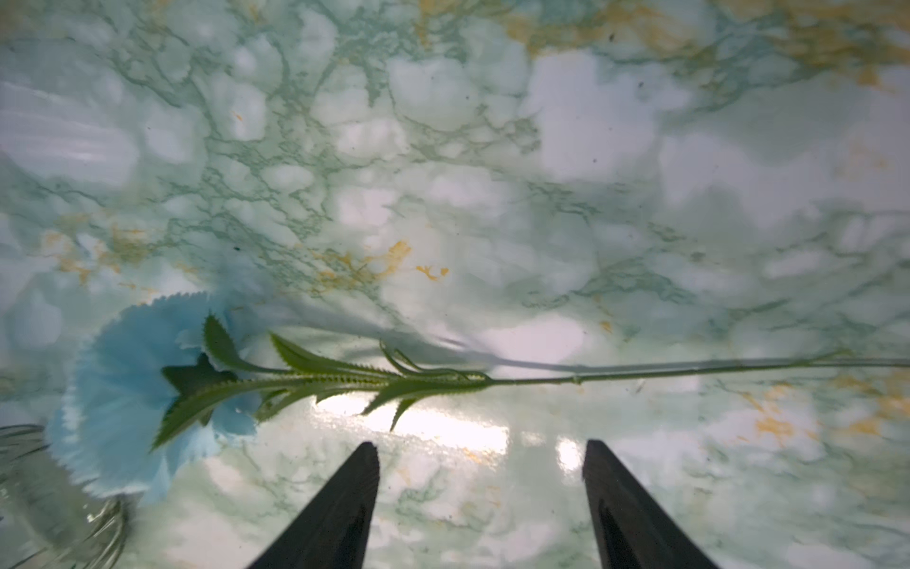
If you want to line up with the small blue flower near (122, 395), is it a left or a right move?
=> Left.
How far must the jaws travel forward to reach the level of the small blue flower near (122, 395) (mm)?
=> About 21 millimetres.
